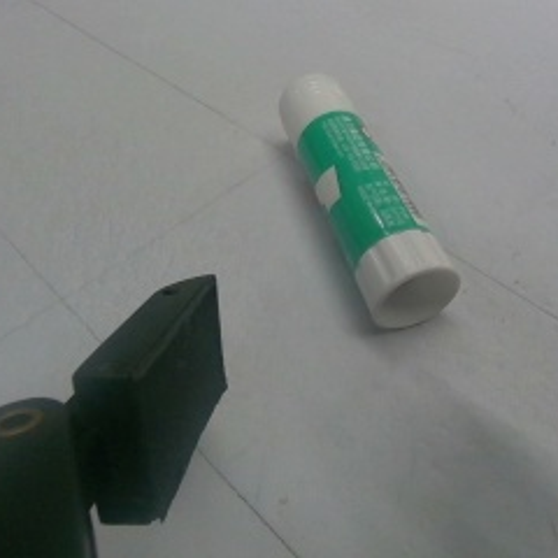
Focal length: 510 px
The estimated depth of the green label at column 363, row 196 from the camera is 5.6 in.
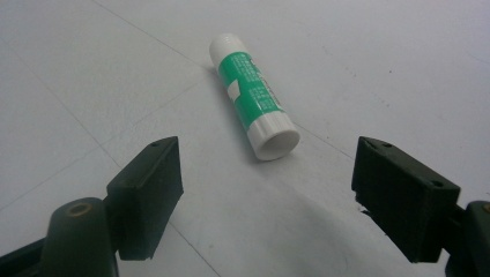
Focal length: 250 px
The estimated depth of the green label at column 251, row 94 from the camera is 5.6 in.
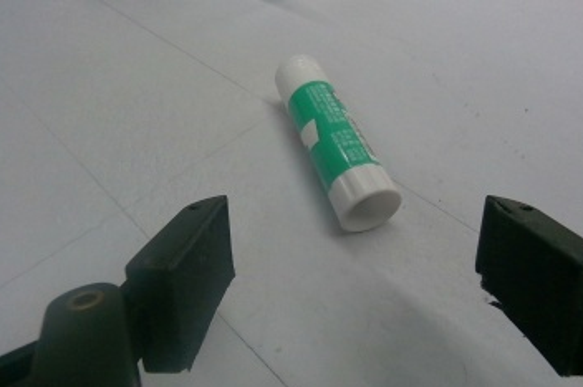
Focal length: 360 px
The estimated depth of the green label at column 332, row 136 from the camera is 5.8 in.
